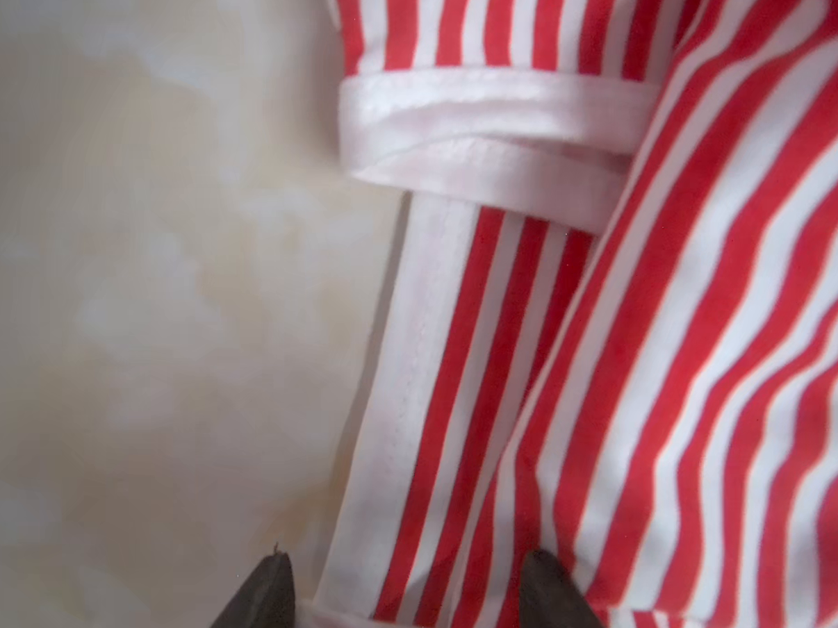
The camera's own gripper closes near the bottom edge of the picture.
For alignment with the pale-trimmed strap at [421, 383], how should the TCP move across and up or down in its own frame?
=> right: 0.01 meters; up: 0.04 meters
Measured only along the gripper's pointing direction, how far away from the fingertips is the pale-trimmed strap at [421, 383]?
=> 0.02 meters
